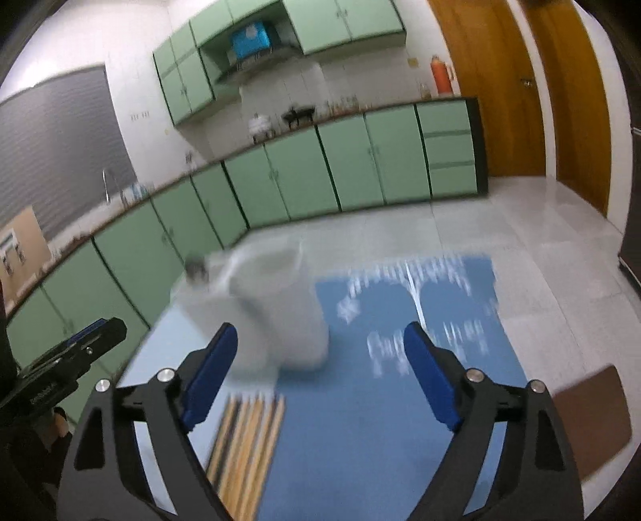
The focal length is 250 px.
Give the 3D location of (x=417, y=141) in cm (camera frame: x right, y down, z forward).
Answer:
(66.2, -82.8, 145.8)

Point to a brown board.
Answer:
(589, 417)

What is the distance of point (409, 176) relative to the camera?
1.625m

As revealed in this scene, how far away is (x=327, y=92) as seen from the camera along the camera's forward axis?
1.844m

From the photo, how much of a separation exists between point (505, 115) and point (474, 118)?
763 mm

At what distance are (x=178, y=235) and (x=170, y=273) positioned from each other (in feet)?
0.918

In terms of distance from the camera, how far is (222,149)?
2.442 m

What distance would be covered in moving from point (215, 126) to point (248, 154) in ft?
3.159

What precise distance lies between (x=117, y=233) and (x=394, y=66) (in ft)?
7.935

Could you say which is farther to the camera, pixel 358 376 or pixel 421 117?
pixel 421 117

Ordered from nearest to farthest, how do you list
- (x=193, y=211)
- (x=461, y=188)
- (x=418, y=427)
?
(x=418, y=427)
(x=461, y=188)
(x=193, y=211)

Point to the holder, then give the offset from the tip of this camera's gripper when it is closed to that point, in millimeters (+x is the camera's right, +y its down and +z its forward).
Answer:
[277,317], offset (-41, 13, 85)

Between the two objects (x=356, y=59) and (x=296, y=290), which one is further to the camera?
(x=356, y=59)

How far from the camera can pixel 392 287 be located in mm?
326

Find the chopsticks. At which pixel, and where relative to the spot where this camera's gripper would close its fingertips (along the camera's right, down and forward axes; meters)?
(248, 445), offset (-0.072, 0.143, 0.054)

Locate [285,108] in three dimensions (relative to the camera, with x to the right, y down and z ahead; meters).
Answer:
(-0.350, -1.478, 2.027)

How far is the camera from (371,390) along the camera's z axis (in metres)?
0.211

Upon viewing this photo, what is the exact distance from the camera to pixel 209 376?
73 mm

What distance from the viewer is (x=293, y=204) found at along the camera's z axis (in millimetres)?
2047

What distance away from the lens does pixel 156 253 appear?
1.332 metres
